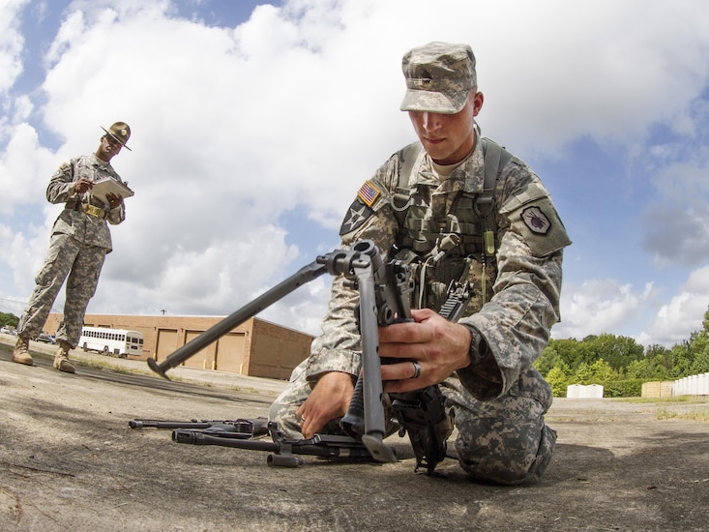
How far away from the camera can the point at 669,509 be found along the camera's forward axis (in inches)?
62.4

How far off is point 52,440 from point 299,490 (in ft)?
3.00

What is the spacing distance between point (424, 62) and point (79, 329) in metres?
4.41

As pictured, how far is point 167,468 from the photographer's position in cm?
179

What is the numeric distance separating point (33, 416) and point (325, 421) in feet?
3.91

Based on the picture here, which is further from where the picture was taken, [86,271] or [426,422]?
[86,271]

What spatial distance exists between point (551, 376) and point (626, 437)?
56.0 metres

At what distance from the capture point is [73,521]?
1.12m

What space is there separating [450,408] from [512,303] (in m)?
0.73

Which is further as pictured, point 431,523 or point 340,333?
point 340,333

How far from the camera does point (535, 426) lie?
2.26 meters

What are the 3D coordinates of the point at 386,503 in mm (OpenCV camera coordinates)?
(87, 646, 1593)

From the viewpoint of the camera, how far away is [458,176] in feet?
8.59

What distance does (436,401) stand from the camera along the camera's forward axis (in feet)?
6.78

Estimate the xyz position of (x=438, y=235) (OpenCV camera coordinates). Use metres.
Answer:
(0.40, -0.14, 2.77)

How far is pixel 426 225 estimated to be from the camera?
2770 mm

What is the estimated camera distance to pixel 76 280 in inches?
218

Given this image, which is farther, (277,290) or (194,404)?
(194,404)

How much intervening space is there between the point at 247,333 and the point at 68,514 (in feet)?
103

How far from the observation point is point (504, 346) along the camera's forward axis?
1.85 m

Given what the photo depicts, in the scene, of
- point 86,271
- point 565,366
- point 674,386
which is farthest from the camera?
point 565,366

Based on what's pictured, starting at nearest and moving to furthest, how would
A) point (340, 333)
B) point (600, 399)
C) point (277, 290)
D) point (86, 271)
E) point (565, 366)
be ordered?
point (277, 290), point (340, 333), point (86, 271), point (600, 399), point (565, 366)

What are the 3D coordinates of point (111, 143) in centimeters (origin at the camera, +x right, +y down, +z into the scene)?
(-241, -122, 584)
